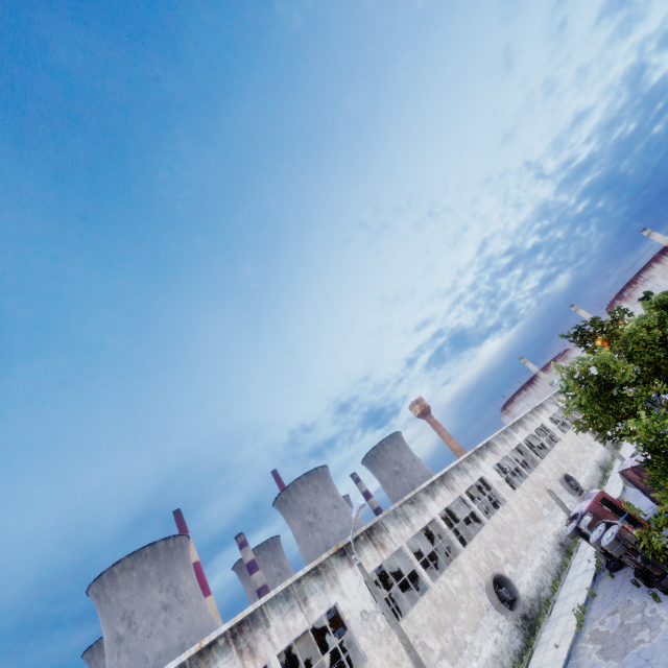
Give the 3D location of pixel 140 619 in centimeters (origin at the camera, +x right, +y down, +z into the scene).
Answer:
(-4398, 6485, 7588)

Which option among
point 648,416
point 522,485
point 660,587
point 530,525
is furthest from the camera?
point 522,485

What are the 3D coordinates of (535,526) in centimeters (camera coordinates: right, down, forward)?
(1654, 1577, 2736)

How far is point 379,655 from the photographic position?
16.2m

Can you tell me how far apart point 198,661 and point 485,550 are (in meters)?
19.1

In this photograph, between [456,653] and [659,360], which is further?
[456,653]

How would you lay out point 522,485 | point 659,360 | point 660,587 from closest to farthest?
point 659,360, point 660,587, point 522,485

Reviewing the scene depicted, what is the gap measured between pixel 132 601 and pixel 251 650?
9105 centimetres

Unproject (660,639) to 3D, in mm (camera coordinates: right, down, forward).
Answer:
(12787, 11969, 13094)

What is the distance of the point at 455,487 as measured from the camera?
88.5ft

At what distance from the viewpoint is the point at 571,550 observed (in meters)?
26.1

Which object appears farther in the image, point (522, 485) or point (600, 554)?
point (522, 485)

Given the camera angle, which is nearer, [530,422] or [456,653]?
[456,653]

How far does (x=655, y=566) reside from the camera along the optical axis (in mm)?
15125

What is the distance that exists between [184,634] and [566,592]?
89.1 m

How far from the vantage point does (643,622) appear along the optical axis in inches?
571

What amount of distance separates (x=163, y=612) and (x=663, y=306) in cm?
11275

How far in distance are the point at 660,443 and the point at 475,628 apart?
18.3 m

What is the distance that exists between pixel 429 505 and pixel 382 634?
9194mm

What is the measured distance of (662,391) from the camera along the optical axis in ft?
26.9

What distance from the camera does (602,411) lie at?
26.9 ft

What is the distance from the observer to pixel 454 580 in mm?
20781

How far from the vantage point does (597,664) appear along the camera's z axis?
14.4 metres
